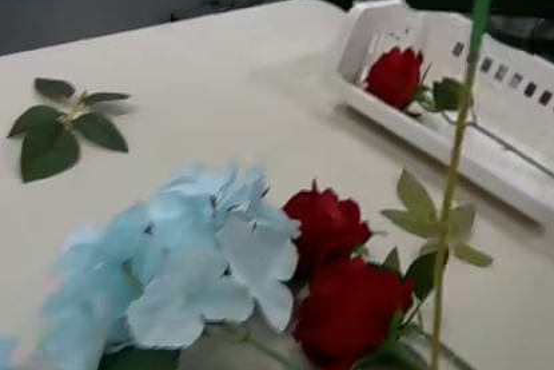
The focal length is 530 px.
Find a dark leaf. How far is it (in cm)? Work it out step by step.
Location: (99, 128)
Edges: (79, 119), (126, 143)
Size in the image = sqrt((126 - 79)**2 + (143 - 119)**2) = 53 px
Real size ~ 4.8 cm
Depth = focal length * real size / size in the image = 530 * 4.8 / 53 = 48.0 cm
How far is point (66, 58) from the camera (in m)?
0.558
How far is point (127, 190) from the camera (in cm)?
43.6
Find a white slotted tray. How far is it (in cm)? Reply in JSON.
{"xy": [547, 144], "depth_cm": 77.1}
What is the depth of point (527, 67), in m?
0.760
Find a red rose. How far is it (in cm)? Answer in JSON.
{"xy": [341, 315], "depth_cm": 33.5}
